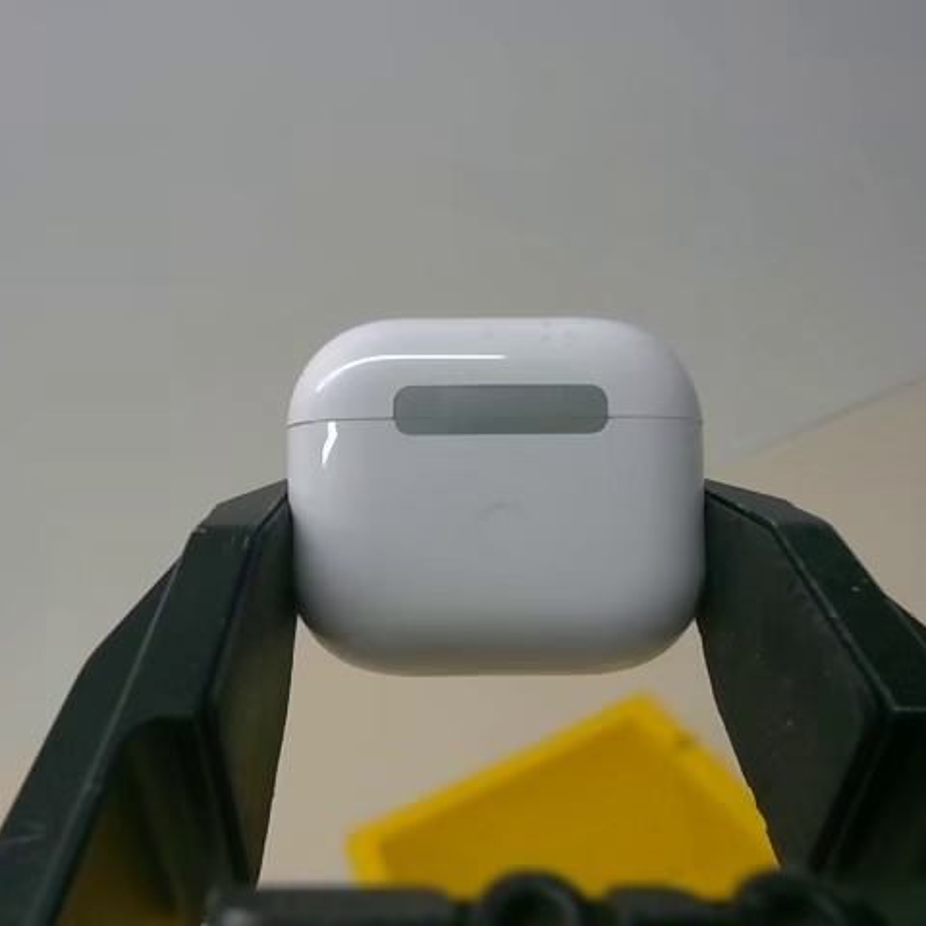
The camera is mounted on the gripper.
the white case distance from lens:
8.7 cm
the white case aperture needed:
4.9 cm
